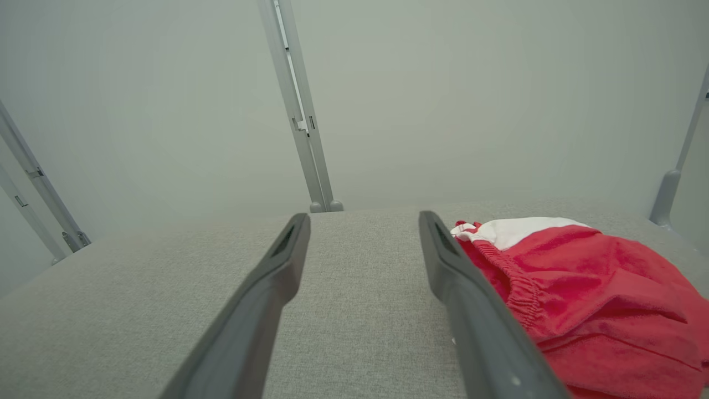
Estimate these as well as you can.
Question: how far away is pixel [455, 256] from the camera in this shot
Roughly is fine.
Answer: About 3 inches

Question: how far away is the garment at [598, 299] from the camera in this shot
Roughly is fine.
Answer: About 7 inches

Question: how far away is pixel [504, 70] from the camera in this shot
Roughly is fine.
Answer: About 25 inches

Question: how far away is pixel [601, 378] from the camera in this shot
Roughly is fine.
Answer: About 7 inches

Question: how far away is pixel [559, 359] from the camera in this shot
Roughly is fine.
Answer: About 7 inches

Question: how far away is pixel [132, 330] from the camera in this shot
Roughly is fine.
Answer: About 12 inches

